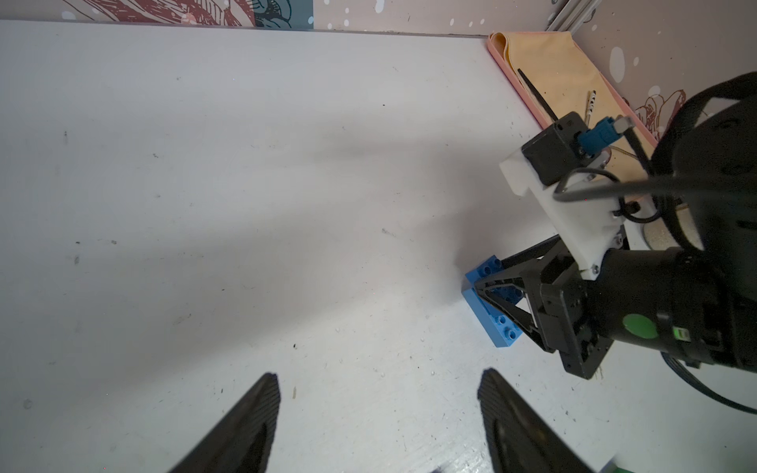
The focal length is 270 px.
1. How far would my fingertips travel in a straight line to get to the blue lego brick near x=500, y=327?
roughly 7.9 in
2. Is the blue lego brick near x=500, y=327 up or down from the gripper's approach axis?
down
